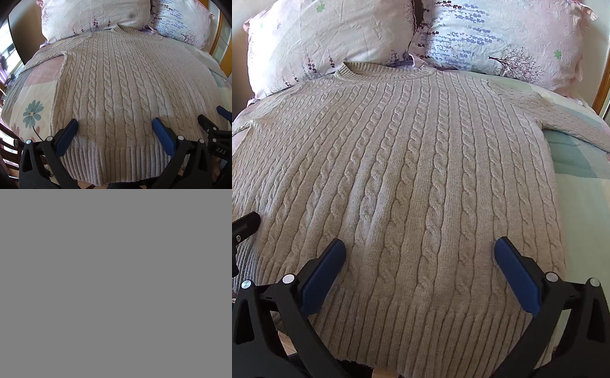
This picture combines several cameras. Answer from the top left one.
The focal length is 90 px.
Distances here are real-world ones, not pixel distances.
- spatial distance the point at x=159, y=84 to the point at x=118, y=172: 15.0cm.
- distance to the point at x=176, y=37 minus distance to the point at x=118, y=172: 22.8cm.
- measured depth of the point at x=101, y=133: 10.3cm.
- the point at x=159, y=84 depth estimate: 14.6cm.
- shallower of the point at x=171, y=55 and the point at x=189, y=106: The point at x=189, y=106.
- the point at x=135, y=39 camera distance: 25.6cm.
